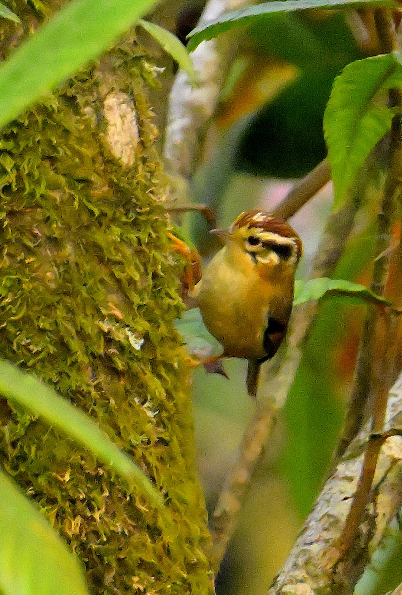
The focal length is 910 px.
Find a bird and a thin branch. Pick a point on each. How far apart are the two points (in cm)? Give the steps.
Bird: at (250, 288), depth ~ 39.9 cm
Thin branch: at (240, 481), depth ~ 37.7 cm
Difference across the image ~ 8.0 cm
Depth difference = 39.9 - 37.7 = 2.2 cm
Distance = sqrt(difference across the image**2 + depth difference**2) = sqrt(8.0**2 + 2.2**2) = 8.3 cm
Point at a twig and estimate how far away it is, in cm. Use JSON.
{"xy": [304, 191], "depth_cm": 43.3}
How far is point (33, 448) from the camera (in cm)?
26.5
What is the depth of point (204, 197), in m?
0.497
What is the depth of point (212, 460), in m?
0.579
